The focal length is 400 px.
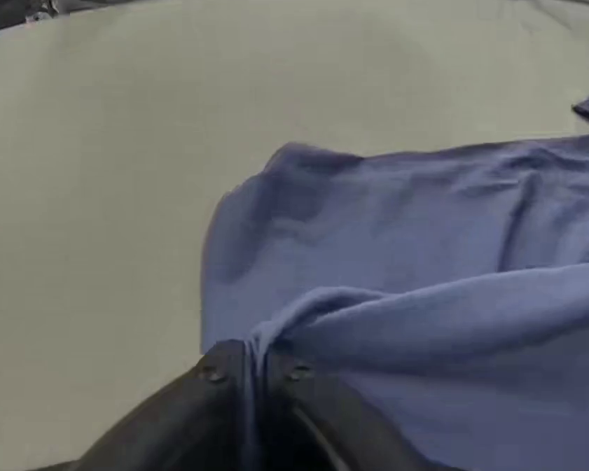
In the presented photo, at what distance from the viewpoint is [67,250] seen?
0.270m

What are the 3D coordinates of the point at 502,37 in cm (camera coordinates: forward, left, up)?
(54.8, -35.3, 31.0)

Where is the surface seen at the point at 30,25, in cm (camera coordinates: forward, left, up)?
(68.2, 59.9, 46.5)

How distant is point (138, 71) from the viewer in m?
0.473

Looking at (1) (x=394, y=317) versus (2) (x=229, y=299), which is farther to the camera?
(2) (x=229, y=299)

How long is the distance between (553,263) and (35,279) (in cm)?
37.9

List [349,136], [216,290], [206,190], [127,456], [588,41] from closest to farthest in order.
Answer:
[127,456] → [216,290] → [206,190] → [349,136] → [588,41]

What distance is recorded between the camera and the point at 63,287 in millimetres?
249

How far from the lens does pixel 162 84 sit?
0.443 metres

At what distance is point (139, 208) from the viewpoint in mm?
301

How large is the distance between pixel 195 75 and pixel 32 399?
401 mm

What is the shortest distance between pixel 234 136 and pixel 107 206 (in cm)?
13.6

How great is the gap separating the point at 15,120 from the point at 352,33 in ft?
1.612

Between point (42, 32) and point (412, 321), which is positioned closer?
point (412, 321)

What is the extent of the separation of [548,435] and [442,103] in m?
0.340

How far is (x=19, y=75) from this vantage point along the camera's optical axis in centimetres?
49.7

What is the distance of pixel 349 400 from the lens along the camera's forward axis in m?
0.087

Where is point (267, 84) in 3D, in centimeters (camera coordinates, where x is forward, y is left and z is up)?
(43.3, 3.0, 17.3)

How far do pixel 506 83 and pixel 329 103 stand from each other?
243 mm

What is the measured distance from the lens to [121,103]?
0.413m

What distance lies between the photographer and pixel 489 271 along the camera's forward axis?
256mm

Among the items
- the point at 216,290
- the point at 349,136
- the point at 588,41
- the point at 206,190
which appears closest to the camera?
the point at 216,290

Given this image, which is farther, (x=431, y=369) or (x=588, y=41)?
(x=588, y=41)
